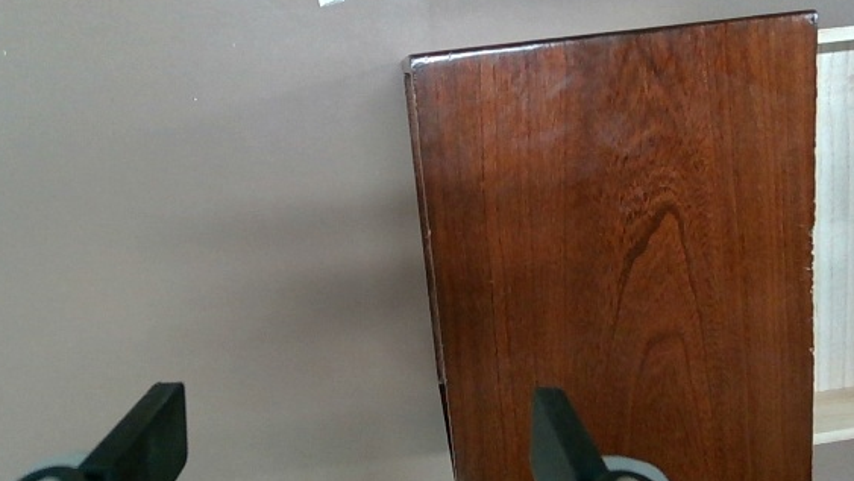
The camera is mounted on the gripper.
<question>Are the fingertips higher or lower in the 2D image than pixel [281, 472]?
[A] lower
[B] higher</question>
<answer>B</answer>
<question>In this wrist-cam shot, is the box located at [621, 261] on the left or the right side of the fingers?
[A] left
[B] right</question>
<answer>B</answer>
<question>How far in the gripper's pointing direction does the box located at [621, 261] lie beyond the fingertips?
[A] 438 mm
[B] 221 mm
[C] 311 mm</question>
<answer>B</answer>
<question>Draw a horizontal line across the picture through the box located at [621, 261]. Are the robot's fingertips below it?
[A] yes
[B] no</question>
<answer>A</answer>
